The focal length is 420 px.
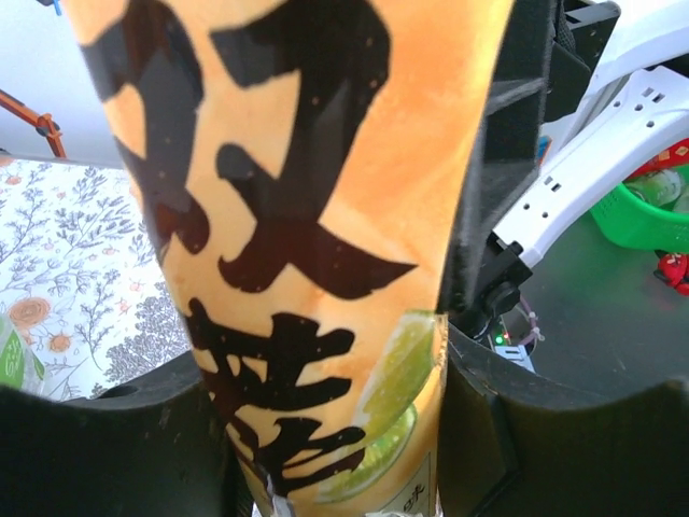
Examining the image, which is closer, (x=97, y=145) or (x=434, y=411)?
(x=434, y=411)

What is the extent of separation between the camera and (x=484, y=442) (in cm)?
7.7

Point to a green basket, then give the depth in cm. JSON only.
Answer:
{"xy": [646, 221], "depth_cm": 63.5}

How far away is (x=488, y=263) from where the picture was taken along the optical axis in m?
0.395

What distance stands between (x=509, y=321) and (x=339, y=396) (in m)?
0.520

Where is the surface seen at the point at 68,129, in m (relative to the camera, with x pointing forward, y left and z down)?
(0.644, 0.420, -0.200)

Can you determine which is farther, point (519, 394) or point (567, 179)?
point (567, 179)

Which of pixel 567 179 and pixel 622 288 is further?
pixel 622 288

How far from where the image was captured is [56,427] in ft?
0.153

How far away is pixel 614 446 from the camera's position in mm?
47

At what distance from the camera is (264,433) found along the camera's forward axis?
0.266 ft

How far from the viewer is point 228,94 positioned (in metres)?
0.048

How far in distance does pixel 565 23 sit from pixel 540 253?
9.03 inches

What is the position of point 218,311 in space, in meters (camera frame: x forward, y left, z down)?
(0.067, 0.020, 0.008)

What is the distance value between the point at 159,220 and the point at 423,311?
4.2 cm

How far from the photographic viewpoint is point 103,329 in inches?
17.26

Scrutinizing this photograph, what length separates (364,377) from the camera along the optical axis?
0.232ft

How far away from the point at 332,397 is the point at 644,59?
323 millimetres
